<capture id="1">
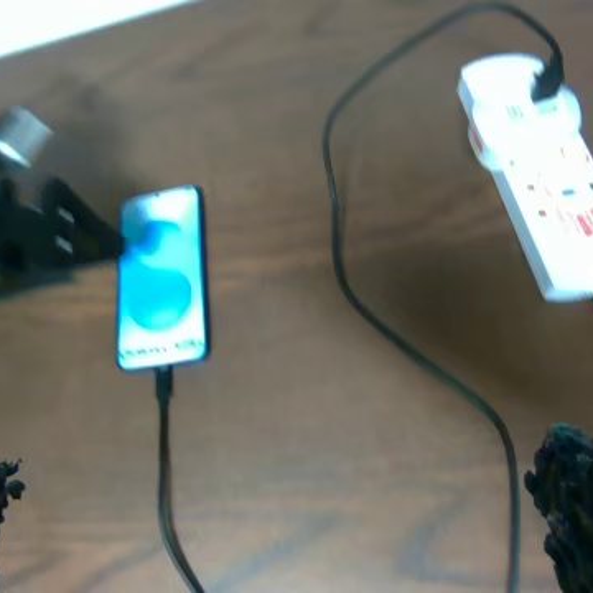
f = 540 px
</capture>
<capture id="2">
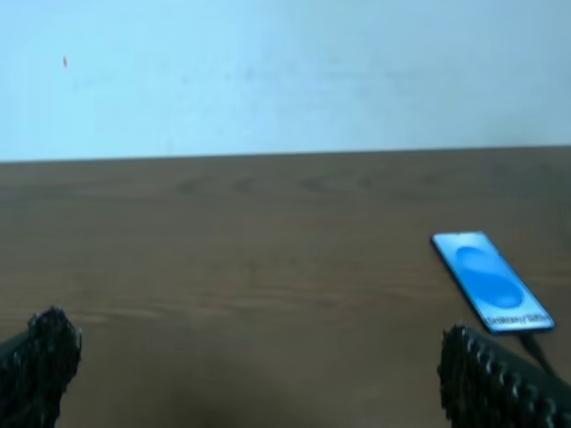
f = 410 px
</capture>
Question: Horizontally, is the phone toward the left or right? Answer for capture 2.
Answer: right

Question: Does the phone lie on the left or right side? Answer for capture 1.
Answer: left

